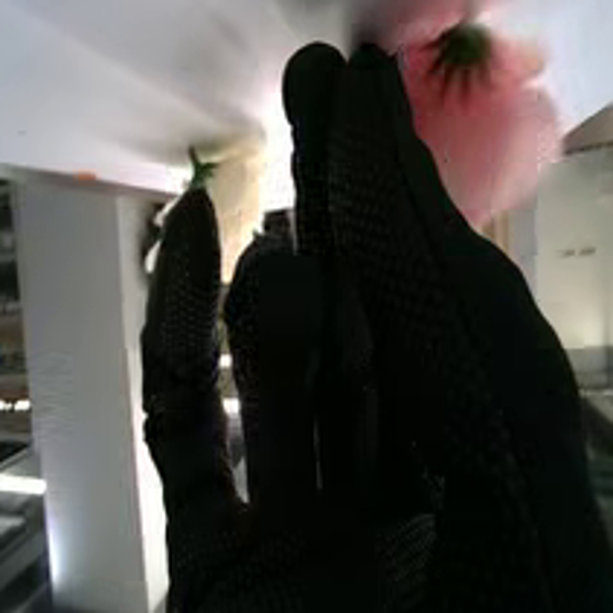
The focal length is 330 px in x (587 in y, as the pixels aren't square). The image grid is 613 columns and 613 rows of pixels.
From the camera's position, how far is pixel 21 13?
0.09m

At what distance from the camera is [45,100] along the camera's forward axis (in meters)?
0.12

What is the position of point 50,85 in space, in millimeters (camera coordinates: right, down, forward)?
(-90, -44, 114)

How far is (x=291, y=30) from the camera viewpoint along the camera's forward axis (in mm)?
108

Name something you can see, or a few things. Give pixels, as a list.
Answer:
- pink flower (489, 129)

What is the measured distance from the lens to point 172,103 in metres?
0.14

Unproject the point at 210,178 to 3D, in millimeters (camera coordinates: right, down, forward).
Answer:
(-51, -39, 176)

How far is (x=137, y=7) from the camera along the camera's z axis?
0.297 ft

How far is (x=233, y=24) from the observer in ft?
0.33

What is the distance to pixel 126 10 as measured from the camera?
0.299ft

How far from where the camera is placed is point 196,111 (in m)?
0.14
